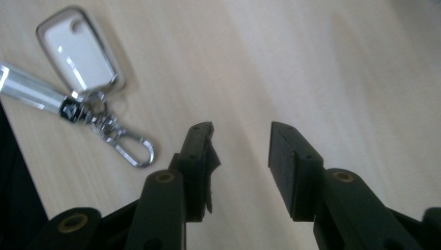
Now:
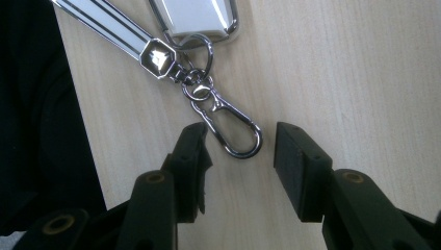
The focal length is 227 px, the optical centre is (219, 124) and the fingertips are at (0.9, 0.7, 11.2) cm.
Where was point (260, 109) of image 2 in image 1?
[152, 130]
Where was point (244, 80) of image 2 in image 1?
[137, 112]
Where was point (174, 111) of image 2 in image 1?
[93, 145]
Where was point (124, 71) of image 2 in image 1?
[53, 124]
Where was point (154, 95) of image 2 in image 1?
[77, 137]
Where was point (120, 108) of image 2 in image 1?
[54, 152]
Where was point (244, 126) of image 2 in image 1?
[144, 144]
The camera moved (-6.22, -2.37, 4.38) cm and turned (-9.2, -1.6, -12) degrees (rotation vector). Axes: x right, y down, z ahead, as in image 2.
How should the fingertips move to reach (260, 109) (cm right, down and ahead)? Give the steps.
In image 1: (152, 130)
Lens distortion: small
Corrected for the turn = (152, 130) rotated by (9.2, 1.6, 12) degrees = (162, 80)
Disparity in x = 162 - 260 = -98 px
Pixels from centre = 162 - 219 = -57 px
Depth = (focal length · move right - pixels from centre · move ahead) / disparity = (227 · (-6.22) - (-57) · 4.38) / (-98) = (-1411.94 - (-249.66)) / (-98) = -1162.28 / (-98) = 11.9 cm
Right of the camera = (x - centre x) · depth / focal length = (260 - 219) · 11.9 / 227 = 2.1 cm
Down from the camera = (y - centre y) · depth / focal length = (109 - 124) · 11.9 / 227 = -0.8 cm
From the fingertips = (right, down, depth) - fingertips = (2.1, -0.8, 11.9) - (0.9, 0.7, 11.2) = (1.2, -1.5, 0.7) cm
Between the fingers? maybe
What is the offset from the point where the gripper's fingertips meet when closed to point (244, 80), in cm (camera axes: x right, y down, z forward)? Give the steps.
In image 1: (137, 112)
Lens distortion: small
Corrected for the turn = (137, 112) rotated by (9.2, 1.6, 12) degrees = (150, 59)
Disparity in x = 150 - 244 = -94 px
Pixels from centre = 150 - 219 = -69 px
Depth = (focal length · move right - pixels from centre · move ahead) / disparity = (227 · (-6.22) - (-69) · 4.38) / (-94) = (-1411.94 - (-302.22)) / (-94) = -1109.72 / (-94) = 11.8 cm
Right of the camera = (x - centre x) · depth / focal length = (244 - 219) · 11.8 / 227 = 1.3 cm
Down from the camera = (y - centre y) · depth / focal length = (80 - 124) · 11.8 / 227 = -2.3 cm
From the fingertips = (right, down, depth) - fingertips = (1.3, -2.3, 11.8) - (0.9, 0.7, 11.2) = (0.4, -3.0, 0.6) cm
Between the fingers? no
